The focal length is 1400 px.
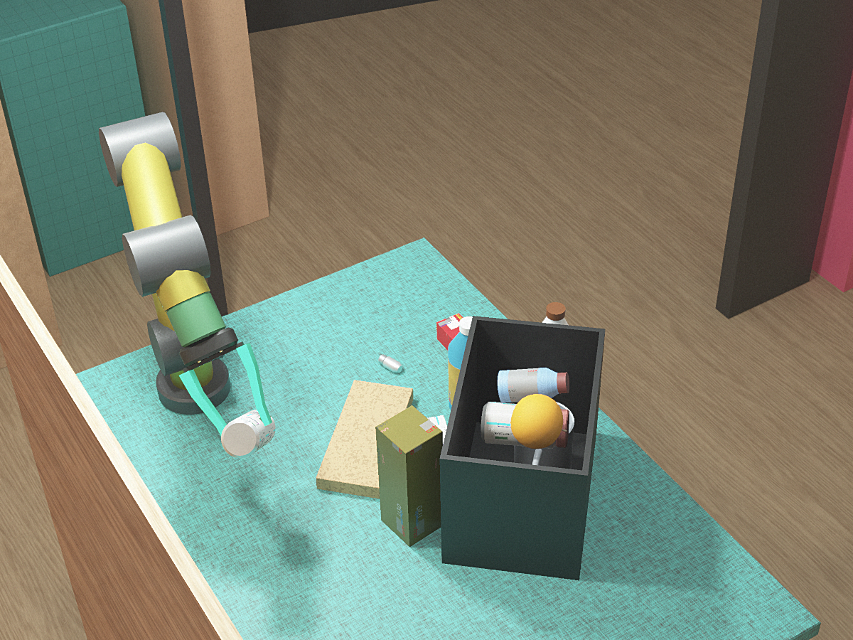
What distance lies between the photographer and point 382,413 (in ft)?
7.32

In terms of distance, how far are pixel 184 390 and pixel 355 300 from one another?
375 mm

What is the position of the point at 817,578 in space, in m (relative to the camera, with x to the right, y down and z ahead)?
(0.861, 0.570, 3.076)

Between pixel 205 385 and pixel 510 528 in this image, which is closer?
pixel 510 528

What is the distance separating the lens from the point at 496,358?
7.043 ft

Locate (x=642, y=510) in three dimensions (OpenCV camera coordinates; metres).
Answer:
(0.326, 0.286, 2.099)

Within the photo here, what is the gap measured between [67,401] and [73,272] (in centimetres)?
217.7

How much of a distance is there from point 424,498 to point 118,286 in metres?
2.10

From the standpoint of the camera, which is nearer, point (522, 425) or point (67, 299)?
point (522, 425)

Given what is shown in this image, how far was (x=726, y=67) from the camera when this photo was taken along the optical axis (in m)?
4.72

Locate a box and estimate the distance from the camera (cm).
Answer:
(409, 474), 195.6 cm

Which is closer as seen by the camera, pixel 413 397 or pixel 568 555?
pixel 568 555

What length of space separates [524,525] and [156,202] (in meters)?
0.69

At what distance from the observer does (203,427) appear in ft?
7.39

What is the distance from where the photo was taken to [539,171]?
427.8cm

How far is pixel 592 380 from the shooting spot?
7.024 feet

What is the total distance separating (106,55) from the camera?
3.64m

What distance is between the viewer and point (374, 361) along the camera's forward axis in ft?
7.75
